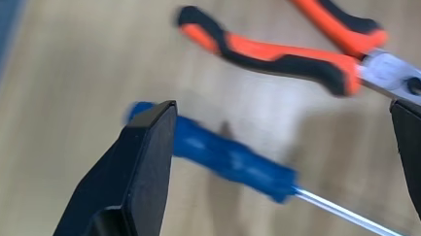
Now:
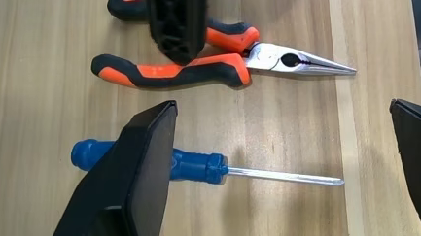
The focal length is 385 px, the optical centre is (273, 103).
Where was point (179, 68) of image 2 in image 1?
[276, 52]
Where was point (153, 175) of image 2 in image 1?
on the gripper
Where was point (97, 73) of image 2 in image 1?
[180, 26]
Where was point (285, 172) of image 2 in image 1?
[360, 215]
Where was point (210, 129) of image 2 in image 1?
[291, 134]
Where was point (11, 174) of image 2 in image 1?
[58, 111]
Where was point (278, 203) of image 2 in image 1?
out of view
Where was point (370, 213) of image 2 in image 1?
out of view
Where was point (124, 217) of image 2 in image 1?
on the gripper
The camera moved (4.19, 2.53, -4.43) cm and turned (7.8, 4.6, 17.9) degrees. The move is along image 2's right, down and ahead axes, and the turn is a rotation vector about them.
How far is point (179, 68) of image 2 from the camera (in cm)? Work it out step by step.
Match in image 1: (276, 52)
Lens distortion: small
Corrected for the turn = (276, 52) rotated by (-7.8, -4.6, -17.9) degrees = (238, 110)
Shift in x = 238 - 179 = 59 px
Pixels from centre = 238 - 273 = -35 px
Depth = (focal length * move right - pixels from centre * move ahead) / shift = (385 * 4.19 - (-35) * (-4.43)) / 59 = (1613.15 - 155.05) / 59 = 1458.1 / 59 = 24.7 cm
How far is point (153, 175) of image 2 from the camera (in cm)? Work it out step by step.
Match in image 1: it moves with the camera, so can't triangulate
Depth: about 9.9 cm
